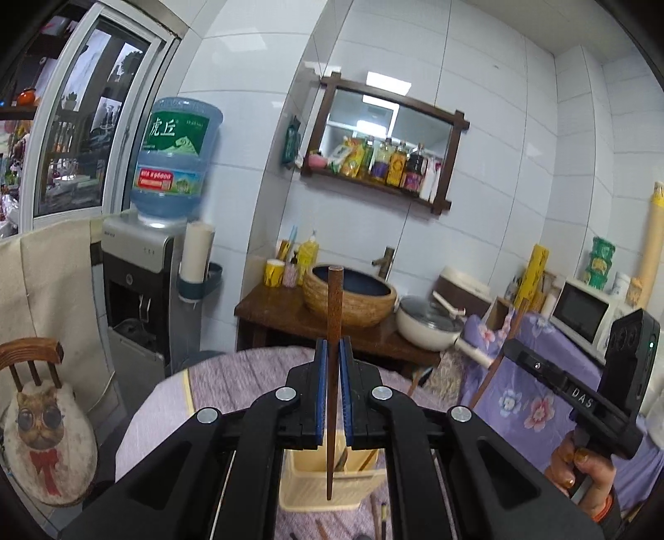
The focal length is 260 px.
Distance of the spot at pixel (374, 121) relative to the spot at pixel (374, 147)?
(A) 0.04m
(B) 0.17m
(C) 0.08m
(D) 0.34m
(B)
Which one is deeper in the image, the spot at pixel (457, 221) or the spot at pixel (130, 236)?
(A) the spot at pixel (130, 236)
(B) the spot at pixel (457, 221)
(B)
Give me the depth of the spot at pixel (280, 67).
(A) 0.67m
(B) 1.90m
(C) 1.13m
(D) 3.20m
(A)
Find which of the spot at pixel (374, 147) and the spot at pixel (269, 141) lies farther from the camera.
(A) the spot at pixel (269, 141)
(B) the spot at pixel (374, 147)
(B)
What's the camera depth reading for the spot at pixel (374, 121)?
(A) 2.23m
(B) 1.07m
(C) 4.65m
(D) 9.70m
(B)
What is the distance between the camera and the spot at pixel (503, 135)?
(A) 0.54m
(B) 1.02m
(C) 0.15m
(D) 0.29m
(B)
